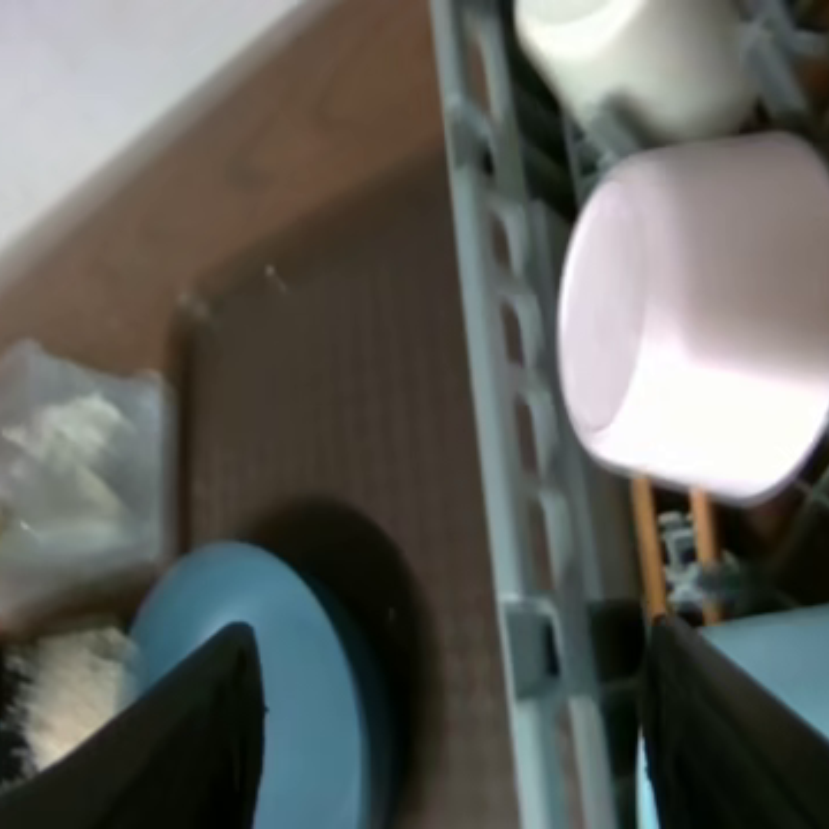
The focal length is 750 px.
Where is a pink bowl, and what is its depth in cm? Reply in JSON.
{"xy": [710, 312], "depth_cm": 19.3}
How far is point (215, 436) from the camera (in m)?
0.512
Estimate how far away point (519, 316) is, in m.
0.285
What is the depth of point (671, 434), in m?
0.213
